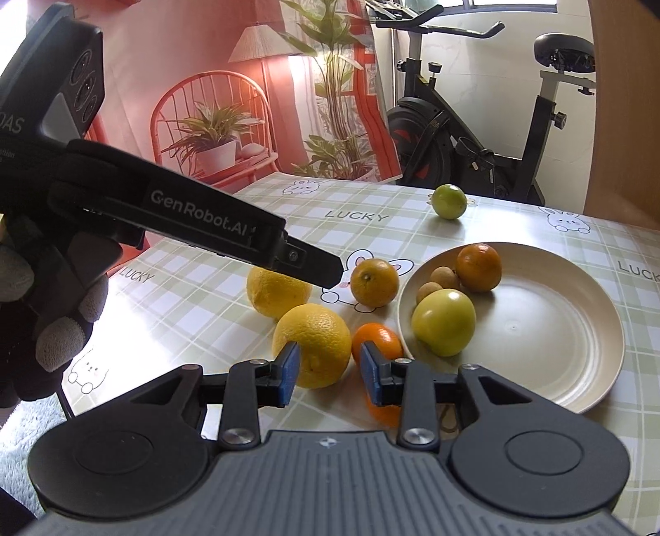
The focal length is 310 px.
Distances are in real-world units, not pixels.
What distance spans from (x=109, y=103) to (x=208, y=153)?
367mm

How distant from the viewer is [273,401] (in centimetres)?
9.0

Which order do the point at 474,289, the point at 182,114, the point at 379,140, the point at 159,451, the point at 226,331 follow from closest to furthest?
1. the point at 159,451
2. the point at 474,289
3. the point at 226,331
4. the point at 182,114
5. the point at 379,140

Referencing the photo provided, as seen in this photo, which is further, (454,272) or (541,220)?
(541,220)

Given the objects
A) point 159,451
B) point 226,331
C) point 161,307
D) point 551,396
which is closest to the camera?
point 159,451

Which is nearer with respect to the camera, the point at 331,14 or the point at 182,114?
the point at 182,114

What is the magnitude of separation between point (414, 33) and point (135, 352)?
50.13 inches

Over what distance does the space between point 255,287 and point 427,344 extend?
14.4 cm

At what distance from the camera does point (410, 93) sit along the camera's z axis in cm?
107.0

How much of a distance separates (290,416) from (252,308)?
129 mm

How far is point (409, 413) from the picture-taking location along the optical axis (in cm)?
6.6

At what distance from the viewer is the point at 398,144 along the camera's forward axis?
1244 millimetres

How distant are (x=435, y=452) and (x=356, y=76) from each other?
126.1 centimetres

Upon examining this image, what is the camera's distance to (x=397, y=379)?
0.319ft

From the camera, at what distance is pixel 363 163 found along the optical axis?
1165 mm

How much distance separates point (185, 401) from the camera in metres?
0.066

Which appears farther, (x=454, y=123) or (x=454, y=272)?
(x=454, y=123)

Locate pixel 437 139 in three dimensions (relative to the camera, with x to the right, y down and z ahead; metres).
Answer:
(0.419, -0.509, 1.051)

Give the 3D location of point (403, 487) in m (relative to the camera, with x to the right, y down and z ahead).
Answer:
(0.013, 0.037, 0.042)

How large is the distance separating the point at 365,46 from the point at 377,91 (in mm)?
204

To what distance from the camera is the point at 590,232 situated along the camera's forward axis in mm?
299

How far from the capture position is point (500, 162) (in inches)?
34.32

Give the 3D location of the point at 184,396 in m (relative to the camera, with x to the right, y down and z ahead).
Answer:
(-0.037, 0.032, 0.069)
